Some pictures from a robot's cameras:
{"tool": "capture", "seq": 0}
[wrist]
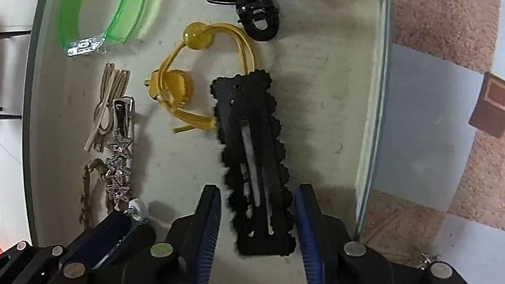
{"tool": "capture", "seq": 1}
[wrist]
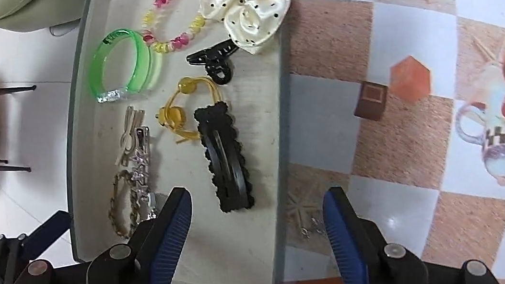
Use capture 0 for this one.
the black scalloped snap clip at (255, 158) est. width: 25 millimeters
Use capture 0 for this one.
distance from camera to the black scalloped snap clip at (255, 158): 124 millimeters
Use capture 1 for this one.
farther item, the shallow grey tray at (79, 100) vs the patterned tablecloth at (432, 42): the shallow grey tray
